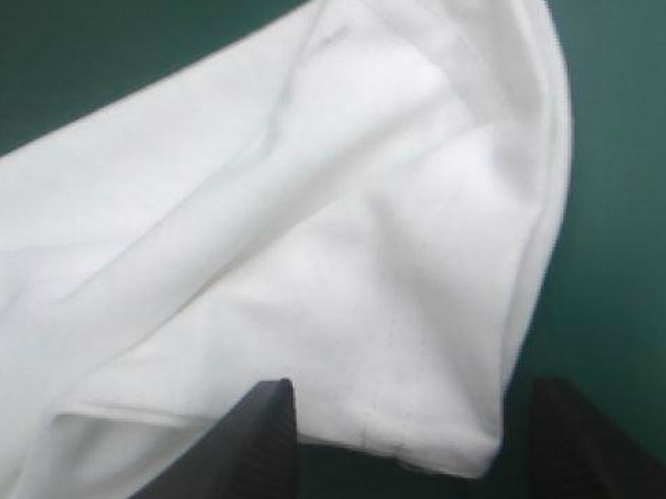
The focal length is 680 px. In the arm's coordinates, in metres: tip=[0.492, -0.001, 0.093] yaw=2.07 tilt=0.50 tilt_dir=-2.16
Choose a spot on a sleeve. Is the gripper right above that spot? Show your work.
Sleeve: at (416, 226)
Spot straight below the gripper: (410, 426)
Gap right in the image ≈ 0.000 m
Gap up in the image ≈ 0.037 m
Image right, in the arm's axes = (cos(yaw), sin(yaw)) = (cos(2.07), sin(2.07)) = (-0.479, 0.878)
Image up, in the arm's axes = (-sin(yaw), cos(yaw)) = (-0.878, -0.479)
Move = gap right * image right + gap up * image up = 0.000 * (-0.479, 0.878) + 0.037 * (-0.878, -0.479) = (-0.032, -0.018) m
Target = tip + move = (0.492, -0.001) + (-0.032, -0.018) = (0.460, -0.019) m
Distance to move = sqrt((-0.032)^2 + (-0.018)^2) = 0.037 m
Lined up (within 0.02 m)? 0.037 >= 0.02, so no
